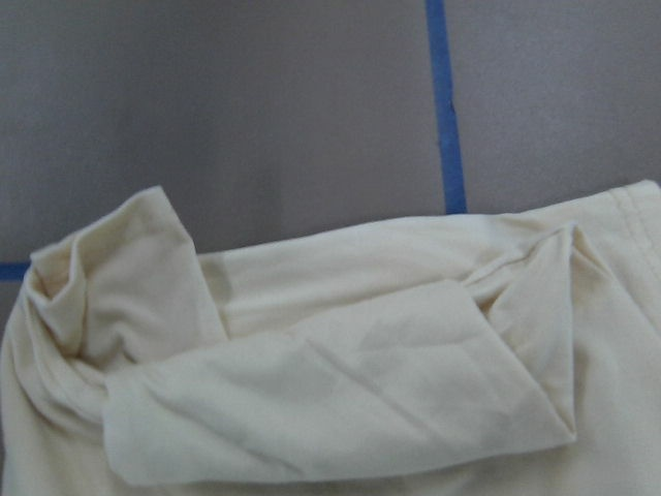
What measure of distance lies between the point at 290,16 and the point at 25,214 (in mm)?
182

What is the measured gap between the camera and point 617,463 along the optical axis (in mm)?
179

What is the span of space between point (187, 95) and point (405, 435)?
0.207 metres

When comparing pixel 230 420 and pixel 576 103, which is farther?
pixel 576 103

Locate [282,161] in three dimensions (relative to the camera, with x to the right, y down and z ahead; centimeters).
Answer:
(-2.6, -4.4, 24.7)

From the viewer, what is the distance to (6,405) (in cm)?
19.8

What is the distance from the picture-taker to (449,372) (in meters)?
0.183

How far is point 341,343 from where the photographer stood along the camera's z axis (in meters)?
0.190

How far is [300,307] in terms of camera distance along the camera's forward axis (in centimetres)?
21.3

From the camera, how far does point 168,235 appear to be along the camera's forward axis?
211mm

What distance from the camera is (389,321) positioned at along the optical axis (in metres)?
0.192

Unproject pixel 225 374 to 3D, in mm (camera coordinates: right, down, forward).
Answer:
(-42, 51, 189)

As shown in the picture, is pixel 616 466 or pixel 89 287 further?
pixel 89 287

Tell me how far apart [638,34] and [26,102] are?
337mm

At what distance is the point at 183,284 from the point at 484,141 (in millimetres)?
159

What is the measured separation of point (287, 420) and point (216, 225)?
4.13 inches

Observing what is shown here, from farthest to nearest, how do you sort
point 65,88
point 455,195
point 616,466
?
point 65,88 > point 455,195 > point 616,466

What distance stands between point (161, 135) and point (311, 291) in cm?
12.5

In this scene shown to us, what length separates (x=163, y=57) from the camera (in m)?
0.274

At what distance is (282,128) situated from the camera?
252 mm

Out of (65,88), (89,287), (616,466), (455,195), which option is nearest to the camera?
(616,466)

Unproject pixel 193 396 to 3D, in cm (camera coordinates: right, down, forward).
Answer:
(-5.4, 5.8, 18.6)

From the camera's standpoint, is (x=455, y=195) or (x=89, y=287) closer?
(x=89, y=287)
